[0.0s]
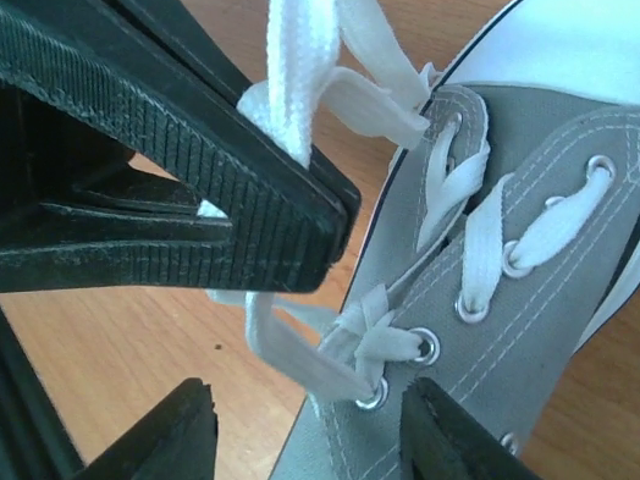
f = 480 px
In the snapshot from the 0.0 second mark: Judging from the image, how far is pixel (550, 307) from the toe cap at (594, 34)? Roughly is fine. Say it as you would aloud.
Eighty-four millimetres.
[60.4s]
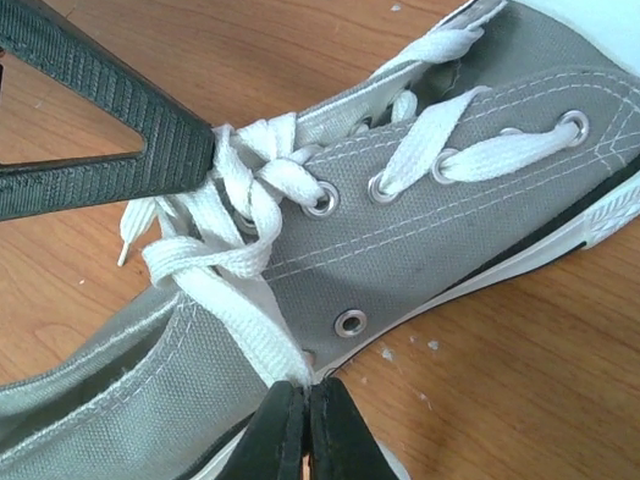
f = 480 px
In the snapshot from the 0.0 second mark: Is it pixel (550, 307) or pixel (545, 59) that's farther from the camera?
Pixel (545, 59).
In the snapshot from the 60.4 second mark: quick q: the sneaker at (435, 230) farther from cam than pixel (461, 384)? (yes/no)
No.
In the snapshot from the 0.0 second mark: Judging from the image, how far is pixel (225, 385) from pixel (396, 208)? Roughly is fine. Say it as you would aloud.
One hundred nine millimetres.
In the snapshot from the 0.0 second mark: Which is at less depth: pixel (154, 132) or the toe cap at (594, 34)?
Pixel (154, 132).
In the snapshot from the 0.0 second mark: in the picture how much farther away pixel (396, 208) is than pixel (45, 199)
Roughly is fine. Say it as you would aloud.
Seventy-four millimetres.
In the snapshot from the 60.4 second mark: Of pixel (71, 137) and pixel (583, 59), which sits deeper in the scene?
Pixel (71, 137).
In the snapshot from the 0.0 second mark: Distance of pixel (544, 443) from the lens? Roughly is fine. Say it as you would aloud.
One hundred fifty millimetres.
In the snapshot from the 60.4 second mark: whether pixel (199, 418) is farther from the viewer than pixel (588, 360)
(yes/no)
No.
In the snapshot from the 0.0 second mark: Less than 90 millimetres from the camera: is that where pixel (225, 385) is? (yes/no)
No.
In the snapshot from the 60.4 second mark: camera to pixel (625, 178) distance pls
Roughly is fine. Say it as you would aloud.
One hundred twenty-seven millimetres.
